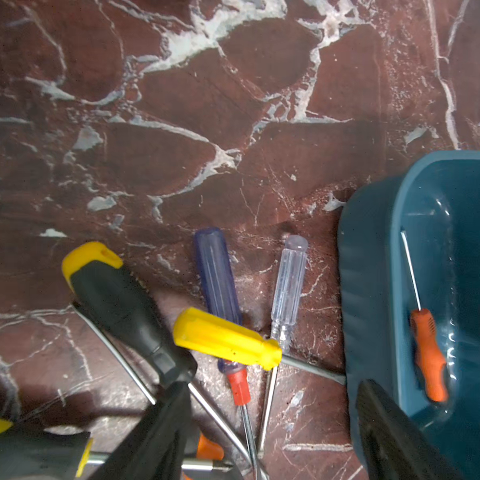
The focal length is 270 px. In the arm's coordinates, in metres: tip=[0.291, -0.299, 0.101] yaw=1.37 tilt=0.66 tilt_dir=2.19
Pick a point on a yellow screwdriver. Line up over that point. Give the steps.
Yellow screwdriver: at (205, 334)
Spot straight below the gripper: (228, 341)
Offset right in the picture ≈ -0.012 m
Offset up in the picture ≈ 0.007 m
Picture right, in the arm's axes = (cos(yaw), sin(yaw)) = (cos(1.37), sin(1.37)) = (0.199, 0.980)
Picture up, in the arm's axes = (-sin(yaw), cos(yaw)) = (-0.980, 0.199)
Move = offset right × picture right + offset up × picture up = -0.012 × (0.199, 0.980) + 0.007 × (-0.980, 0.199) = (-0.009, -0.010) m
Target = tip + move = (0.291, -0.299) + (-0.009, -0.010) = (0.282, -0.309) m
Length of the move = √((-0.009)² + (-0.010)²) = 0.013 m
Lined up to begin with (within 0.02 m)? 0.013 < 0.02, so yes
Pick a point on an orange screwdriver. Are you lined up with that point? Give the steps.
Orange screwdriver: at (429, 359)
Spot straight below the gripper: (228, 341)
Offset right in the picture ≈ 0.185 m
Offset up in the picture ≈ -0.049 m
Picture right, in the arm's axes = (cos(yaw), sin(yaw)) = (cos(1.37), sin(1.37)) = (0.199, 0.980)
Picture up, in the arm's axes = (-sin(yaw), cos(yaw)) = (-0.980, 0.199)
Move = offset right × picture right + offset up × picture up = 0.185 × (0.199, 0.980) + (-0.049) × (-0.980, 0.199) = (0.085, 0.172) m
Target = tip + move = (0.291, -0.299) + (0.085, 0.172) = (0.376, -0.127) m
Length of the move = √(0.085² + 0.172²) = 0.192 m
Lined up (within 0.02 m)? 0.192 ≥ 0.02, so no
